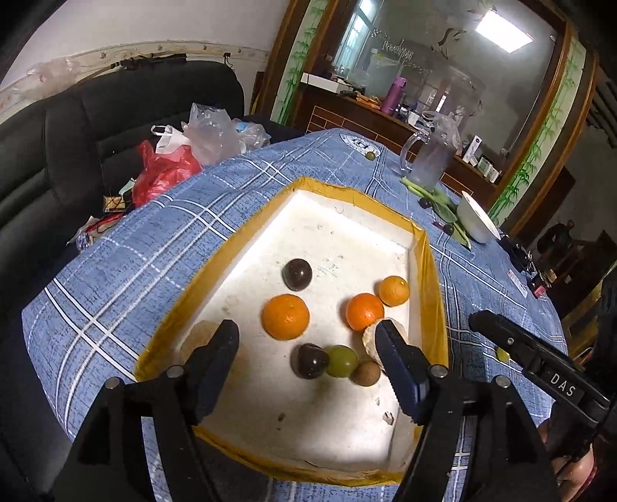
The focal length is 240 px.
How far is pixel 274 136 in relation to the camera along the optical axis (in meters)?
1.04

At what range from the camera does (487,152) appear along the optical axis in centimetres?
96.5

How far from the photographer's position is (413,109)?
1.00 metres

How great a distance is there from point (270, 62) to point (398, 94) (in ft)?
2.56

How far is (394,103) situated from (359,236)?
1.05 meters

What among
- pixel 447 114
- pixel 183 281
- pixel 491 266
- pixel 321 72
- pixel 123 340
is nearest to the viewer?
pixel 123 340

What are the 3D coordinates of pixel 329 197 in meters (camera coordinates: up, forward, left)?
(0.083, 0.305, -0.030)

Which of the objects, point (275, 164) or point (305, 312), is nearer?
point (305, 312)

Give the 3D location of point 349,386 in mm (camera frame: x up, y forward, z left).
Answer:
(-97, 162, -32)

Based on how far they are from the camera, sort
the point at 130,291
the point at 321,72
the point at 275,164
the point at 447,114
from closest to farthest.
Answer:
1. the point at 130,291
2. the point at 275,164
3. the point at 447,114
4. the point at 321,72

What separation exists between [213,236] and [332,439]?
0.20m

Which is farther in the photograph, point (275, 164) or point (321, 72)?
point (321, 72)

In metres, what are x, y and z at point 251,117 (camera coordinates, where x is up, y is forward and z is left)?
(0.802, 1.141, 0.315)

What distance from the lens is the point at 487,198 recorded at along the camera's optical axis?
0.97m

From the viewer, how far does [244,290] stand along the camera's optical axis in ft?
0.63

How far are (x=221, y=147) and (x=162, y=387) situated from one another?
2.154ft

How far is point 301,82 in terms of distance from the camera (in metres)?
1.03

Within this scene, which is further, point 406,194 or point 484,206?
point 484,206

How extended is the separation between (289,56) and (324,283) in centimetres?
154.7

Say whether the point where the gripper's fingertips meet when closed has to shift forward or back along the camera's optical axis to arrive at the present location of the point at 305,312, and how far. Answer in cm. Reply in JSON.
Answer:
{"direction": "forward", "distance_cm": 4.0}

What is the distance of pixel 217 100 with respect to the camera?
0.89m

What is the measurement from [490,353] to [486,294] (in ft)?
0.41

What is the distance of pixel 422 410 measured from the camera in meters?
0.06

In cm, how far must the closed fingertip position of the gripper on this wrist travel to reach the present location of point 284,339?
4.4

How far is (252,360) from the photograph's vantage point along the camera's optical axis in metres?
0.15

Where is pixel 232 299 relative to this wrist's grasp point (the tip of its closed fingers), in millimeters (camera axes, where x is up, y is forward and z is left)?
(3, 52, 60)

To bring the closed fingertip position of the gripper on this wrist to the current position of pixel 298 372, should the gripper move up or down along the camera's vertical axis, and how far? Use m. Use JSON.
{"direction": "down", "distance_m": 0.047}
